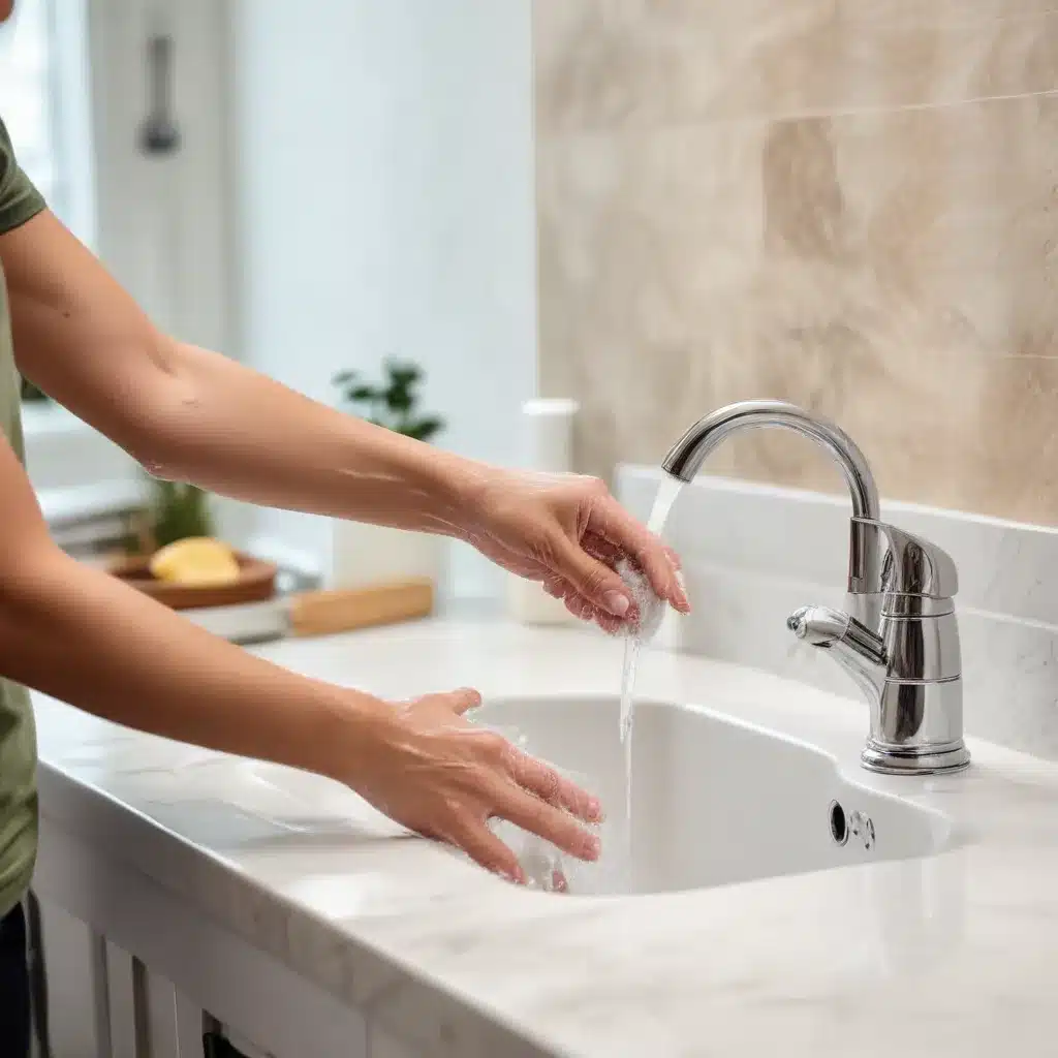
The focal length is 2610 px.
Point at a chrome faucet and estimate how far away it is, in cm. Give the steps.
Location: (878, 603)
Edges: (757, 400), (964, 765)
Size in the image = √((964 − 757)² + (765 − 400)²) = 420 px
Actual size ≈ 25.9 cm
Distance from the camera = focal length × actual size ÷ size in the image = 2610 × 25.9 ÷ 420 = 160.9 cm
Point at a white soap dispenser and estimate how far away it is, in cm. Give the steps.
Location: (552, 461)
Edges: (532, 622), (552, 400)
Size in the image = √((552 − 532)² + (622 − 400)²) = 223 px
Actual size ≈ 17.5 cm
Distance from the camera = focal length × actual size ÷ size in the image = 2610 × 17.5 ÷ 223 = 204.8 cm
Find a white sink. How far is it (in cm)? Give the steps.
Location: (673, 803)
Edges: (196, 782), (948, 825)
Size in the image = √((948 − 196)² + (825 − 782)²) = 753 px
Actual size ≈ 50.2 cm
Distance from the camera = focal length × actual size ÷ size in the image = 2610 × 50.2 ÷ 753 = 174.0 cm
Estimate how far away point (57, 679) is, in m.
1.384
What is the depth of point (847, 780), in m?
1.614
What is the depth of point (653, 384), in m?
1.987
